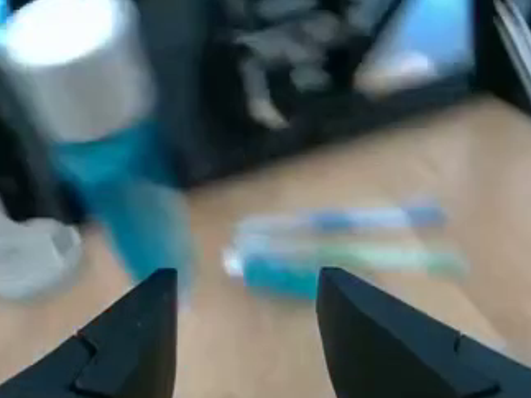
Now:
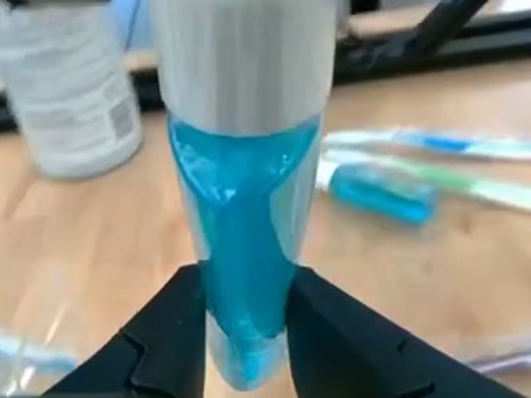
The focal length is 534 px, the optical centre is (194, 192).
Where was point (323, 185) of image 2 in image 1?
[238, 273]
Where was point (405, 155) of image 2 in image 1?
[303, 233]
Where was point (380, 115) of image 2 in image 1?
[282, 195]
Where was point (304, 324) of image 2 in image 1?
on the gripper
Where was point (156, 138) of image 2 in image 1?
[97, 248]
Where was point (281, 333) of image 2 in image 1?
moved
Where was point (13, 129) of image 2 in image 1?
out of view
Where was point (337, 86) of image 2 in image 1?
[245, 174]
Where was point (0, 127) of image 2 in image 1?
out of view
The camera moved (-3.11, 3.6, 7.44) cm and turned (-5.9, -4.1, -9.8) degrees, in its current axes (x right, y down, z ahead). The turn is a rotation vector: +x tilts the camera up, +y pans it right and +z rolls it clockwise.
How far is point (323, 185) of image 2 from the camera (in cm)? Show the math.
Match in image 1: (238, 273)
Lens distortion: small
Without the rotation = (238, 273) rotated by (5.9, 4.1, 9.8) degrees = (266, 228)
Shift in x = 266 − 323 = -57 px
Pixels from centre = 266 − 194 = 72 px
Depth = (focal length × move right − pixels from centre × move ahead) ÷ shift = (534 × (-3.11) − 72 × 7.44) ÷ (-57) = (-1660.74 − 535.68) ÷ (-57) = -2196.42 ÷ (-57) = 38.5 cm
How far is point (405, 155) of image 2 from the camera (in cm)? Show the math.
Match in image 1: (303, 233)
Lens distortion: small
Without the rotation = (303, 233) rotated by (5.9, 4.1, 9.8) degrees = (339, 200)
Shift in x = 339 − 405 = -66 px
Pixels from centre = 339 − 194 = 145 px
Depth = (focal length × move right − pixels from centre × move ahead) ÷ shift = (534 × (-3.11) − 145 × 7.44) ÷ (-66) = (-1660.74 − 1078.8) ÷ (-66) = -2739.54 ÷ (-66) = 41.5 cm
